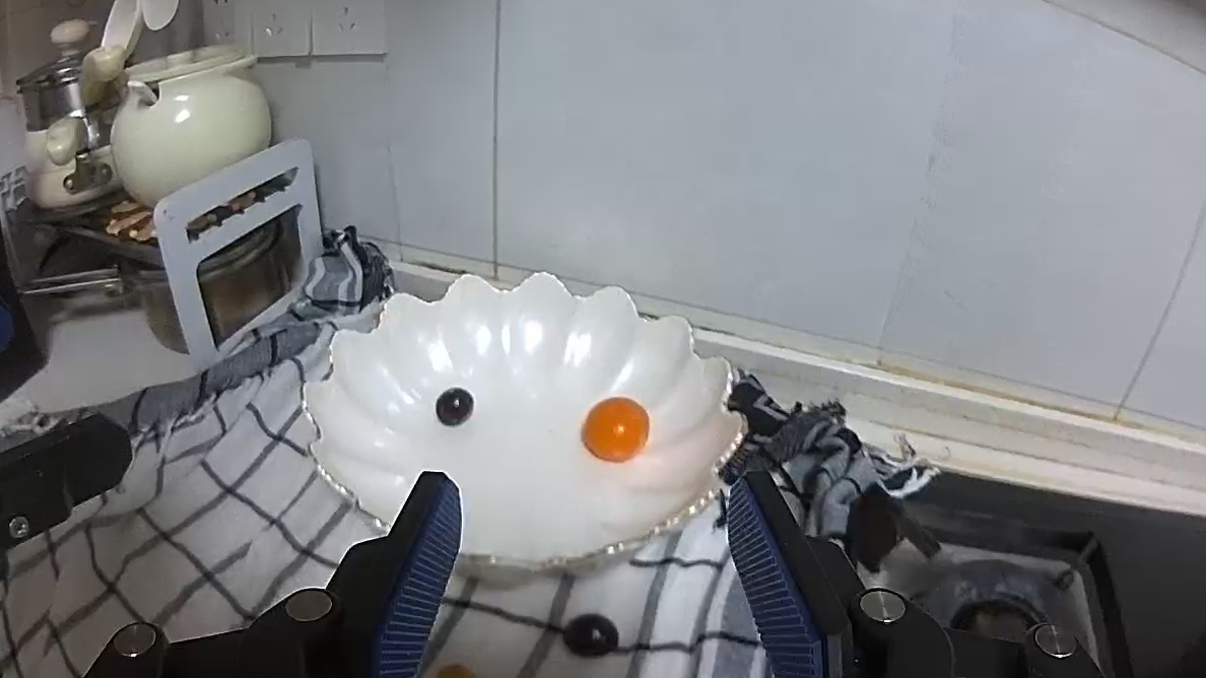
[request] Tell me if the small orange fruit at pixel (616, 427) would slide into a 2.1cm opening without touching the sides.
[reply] no
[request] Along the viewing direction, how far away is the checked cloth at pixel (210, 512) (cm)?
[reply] The checked cloth at pixel (210, 512) sits about 35.7cm away.
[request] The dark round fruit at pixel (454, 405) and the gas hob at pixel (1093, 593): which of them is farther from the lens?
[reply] The dark round fruit is deeper.
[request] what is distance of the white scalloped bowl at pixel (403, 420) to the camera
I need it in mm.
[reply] 435mm from the camera.
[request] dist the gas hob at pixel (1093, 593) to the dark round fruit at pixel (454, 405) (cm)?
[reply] Roughly 45.9cm in a straight line.
